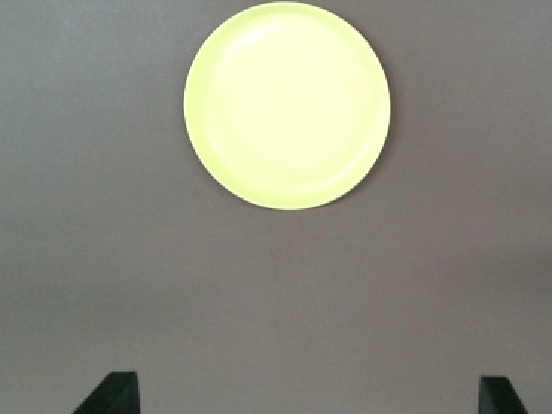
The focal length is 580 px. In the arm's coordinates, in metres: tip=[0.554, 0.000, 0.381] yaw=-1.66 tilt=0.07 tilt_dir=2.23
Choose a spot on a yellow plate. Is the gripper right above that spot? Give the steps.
Yellow plate: at (289, 106)
Spot straight below the gripper: (358, 179)
Offset right in the image ≈ -0.062 m
Offset up in the image ≈ 0.068 m
Image right, in the arm's axes = (cos(yaw), sin(yaw)) = (cos(-1.66), sin(-1.66)) = (-0.089, -0.996)
Image up, in the arm's axes = (-sin(yaw), cos(yaw)) = (0.996, -0.089)
Move = offset right · image right + offset up · image up = -0.062 · (-0.089, -0.996) + 0.068 · (0.996, -0.089) = (0.073, 0.056) m
New position = tip + move = (0.554, 0.000) + (0.073, 0.056) = (0.627, 0.056) m
Length of the move = √(0.073² + 0.056²) = 0.092 m
Lined up (within 0.02 m)? 0.092 ≥ 0.02, so no
